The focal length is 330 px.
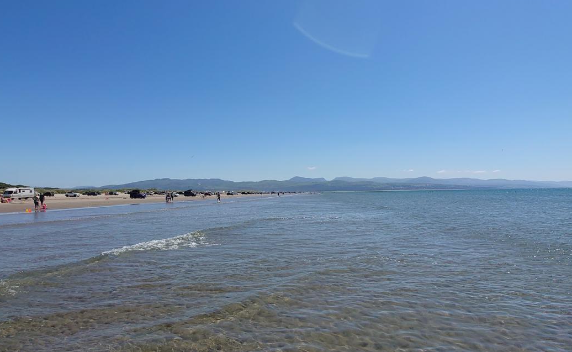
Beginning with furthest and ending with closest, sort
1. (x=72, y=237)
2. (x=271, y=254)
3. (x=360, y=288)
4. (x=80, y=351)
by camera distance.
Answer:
(x=72, y=237) → (x=271, y=254) → (x=360, y=288) → (x=80, y=351)

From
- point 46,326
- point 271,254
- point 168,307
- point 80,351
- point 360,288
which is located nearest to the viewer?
point 80,351

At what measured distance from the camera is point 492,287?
32.6 feet

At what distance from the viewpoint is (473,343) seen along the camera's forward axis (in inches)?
251

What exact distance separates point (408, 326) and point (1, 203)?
73397 mm

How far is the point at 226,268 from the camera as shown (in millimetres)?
12289

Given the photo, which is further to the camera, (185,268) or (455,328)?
(185,268)

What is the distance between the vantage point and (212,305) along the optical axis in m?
8.29

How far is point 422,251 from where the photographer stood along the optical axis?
15570 millimetres

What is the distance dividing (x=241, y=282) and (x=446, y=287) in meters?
6.25

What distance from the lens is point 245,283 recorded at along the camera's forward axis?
404 inches

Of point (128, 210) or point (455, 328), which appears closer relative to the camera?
point (455, 328)

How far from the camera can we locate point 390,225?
89.8ft

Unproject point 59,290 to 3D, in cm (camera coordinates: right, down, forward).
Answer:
(-672, 341, 937)

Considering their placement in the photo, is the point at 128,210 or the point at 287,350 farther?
the point at 128,210

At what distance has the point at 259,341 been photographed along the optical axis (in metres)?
6.42

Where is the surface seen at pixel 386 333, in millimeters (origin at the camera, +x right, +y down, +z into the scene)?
(2053, 3248, 6762)

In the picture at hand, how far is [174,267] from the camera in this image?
1238cm

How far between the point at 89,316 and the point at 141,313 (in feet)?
3.83

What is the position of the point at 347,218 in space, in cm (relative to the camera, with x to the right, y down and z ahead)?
(632, 451, 3414)

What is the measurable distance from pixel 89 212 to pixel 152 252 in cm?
3310

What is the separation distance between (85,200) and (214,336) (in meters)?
78.3

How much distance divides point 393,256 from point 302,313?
7.76 meters
